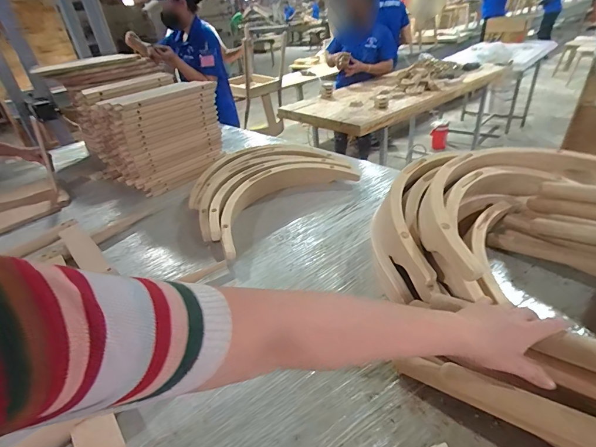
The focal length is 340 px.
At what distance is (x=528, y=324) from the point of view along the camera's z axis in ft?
1.310

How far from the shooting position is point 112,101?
1068 mm

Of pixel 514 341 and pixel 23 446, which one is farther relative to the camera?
pixel 23 446

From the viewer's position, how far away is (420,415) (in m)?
0.500

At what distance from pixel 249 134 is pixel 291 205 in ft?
2.378

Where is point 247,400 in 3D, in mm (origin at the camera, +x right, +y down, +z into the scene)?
(-81, 284, 543)

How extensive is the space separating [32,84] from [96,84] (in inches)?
19.41

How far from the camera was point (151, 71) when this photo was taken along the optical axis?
141.8 cm

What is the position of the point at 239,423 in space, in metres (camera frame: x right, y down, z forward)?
(-0.089, 0.304, 0.513)

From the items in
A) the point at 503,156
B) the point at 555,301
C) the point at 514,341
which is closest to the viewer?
the point at 514,341

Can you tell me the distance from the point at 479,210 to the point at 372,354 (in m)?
0.645

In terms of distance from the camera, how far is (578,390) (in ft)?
1.295

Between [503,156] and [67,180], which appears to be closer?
[503,156]

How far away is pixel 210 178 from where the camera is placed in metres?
1.072

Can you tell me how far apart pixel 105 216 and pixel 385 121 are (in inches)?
53.34

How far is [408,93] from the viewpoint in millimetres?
2032

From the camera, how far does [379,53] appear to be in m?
2.384

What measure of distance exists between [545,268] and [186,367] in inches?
30.17

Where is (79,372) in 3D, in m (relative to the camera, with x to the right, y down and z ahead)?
(-0.124, 0.084, 0.192)

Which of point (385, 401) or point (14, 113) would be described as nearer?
point (385, 401)

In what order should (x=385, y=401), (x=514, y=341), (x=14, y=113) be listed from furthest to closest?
(x=14, y=113), (x=385, y=401), (x=514, y=341)

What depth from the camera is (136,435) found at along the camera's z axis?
514 millimetres

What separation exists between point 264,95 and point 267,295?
259.1cm
